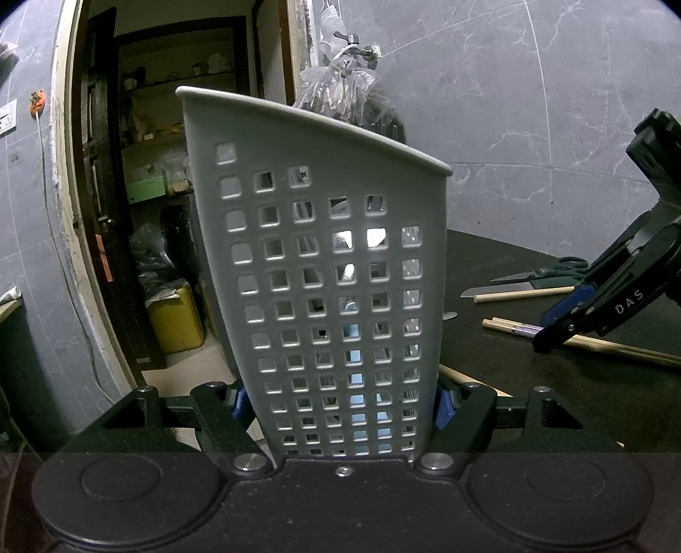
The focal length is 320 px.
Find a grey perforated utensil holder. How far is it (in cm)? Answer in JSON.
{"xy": [327, 277], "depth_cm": 8.5}
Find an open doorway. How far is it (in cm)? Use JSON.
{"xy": [149, 212], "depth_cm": 160.6}
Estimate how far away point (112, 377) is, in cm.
72.5
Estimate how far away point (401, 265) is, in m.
0.084
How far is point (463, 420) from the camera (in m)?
0.079
